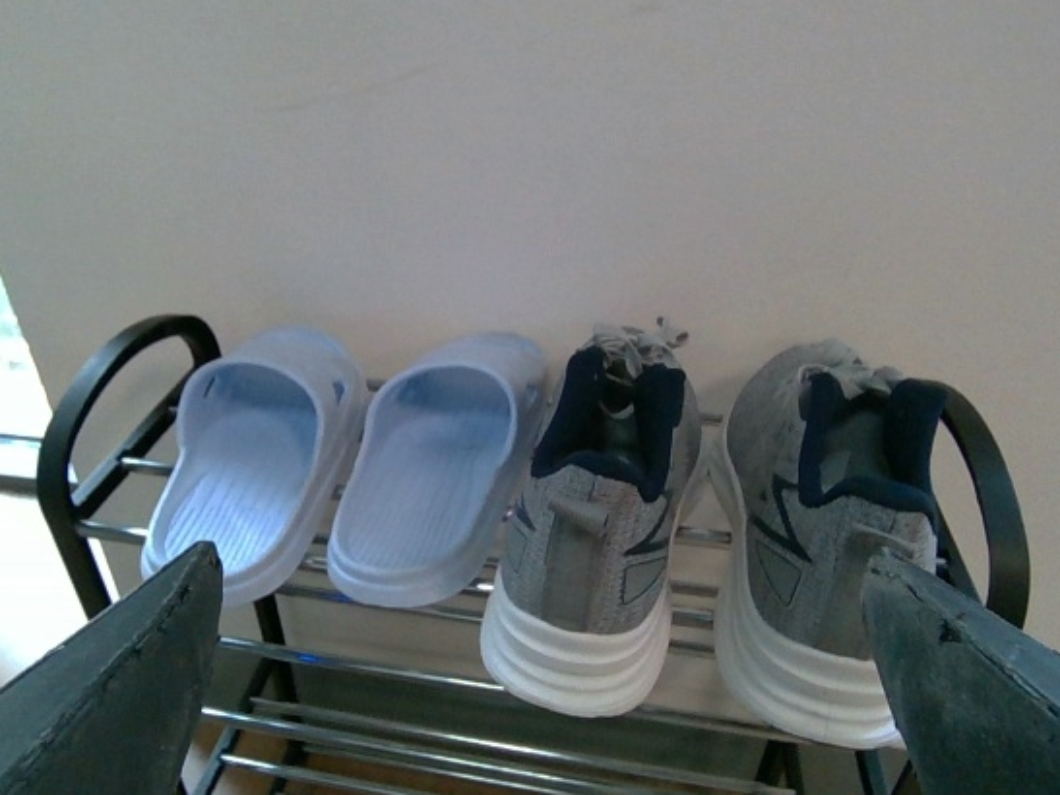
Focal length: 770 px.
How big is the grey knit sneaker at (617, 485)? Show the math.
Real size: about 19.6 cm
Endpoints: (554, 708), (663, 325)
Size in pixels = sqrt((663 - 554)^2 + (708 - 325)^2) = 398 px
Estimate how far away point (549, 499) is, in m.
0.293
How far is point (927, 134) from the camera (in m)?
0.440
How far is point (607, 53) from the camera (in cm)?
44.5
